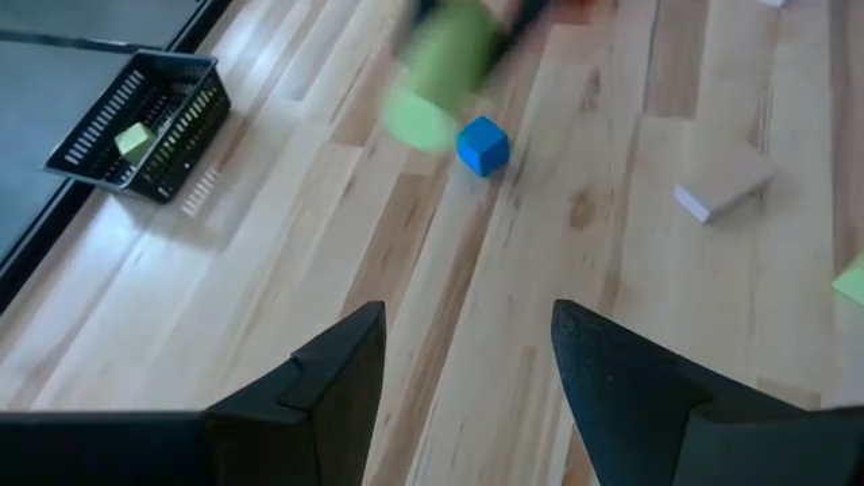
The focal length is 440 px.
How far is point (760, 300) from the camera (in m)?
0.275
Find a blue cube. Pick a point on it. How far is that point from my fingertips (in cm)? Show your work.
Where the fingertips would meet: at (475, 323), depth ≈ 11.0 cm
Blue cube: at (482, 143), depth ≈ 33.7 cm
Forward = object depth − fingertip depth = 33.7 − 11.0 = 22.7 cm
Right of the fingertips ≈ 2.7 cm
Down from the fingertips ≈ -9.8 cm
Straight-line distance = √(forward² + right² + down²) = √(22.7² + 2.7² + (-9.8)²) = 24.9 cm
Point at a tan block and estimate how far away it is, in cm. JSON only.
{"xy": [724, 189], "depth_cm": 29.8}
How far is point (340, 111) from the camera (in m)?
0.428
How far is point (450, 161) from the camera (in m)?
0.373
